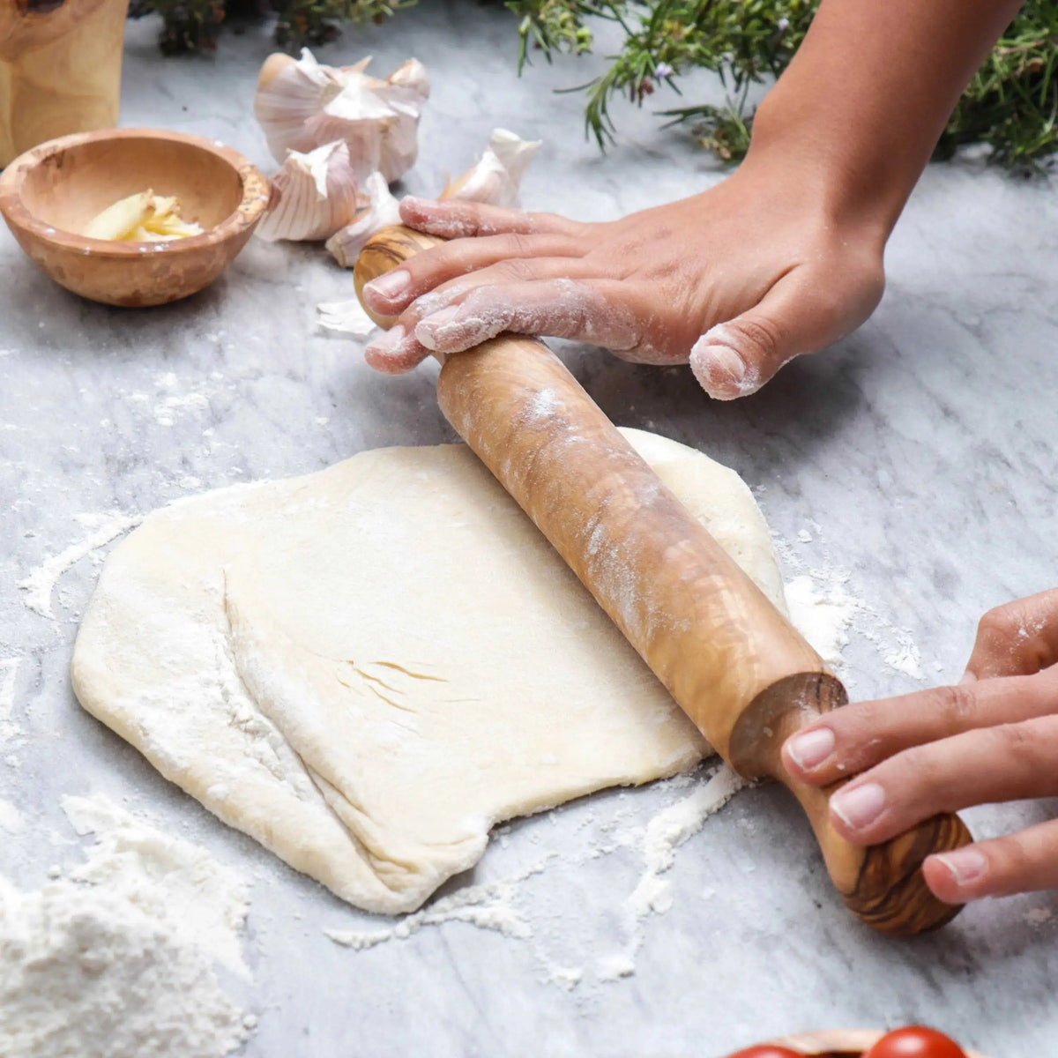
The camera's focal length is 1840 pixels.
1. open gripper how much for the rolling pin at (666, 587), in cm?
roughly 4.5 cm
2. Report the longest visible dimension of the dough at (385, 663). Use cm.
roughly 25.1 cm
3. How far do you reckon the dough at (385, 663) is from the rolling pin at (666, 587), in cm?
roughly 10.3 cm
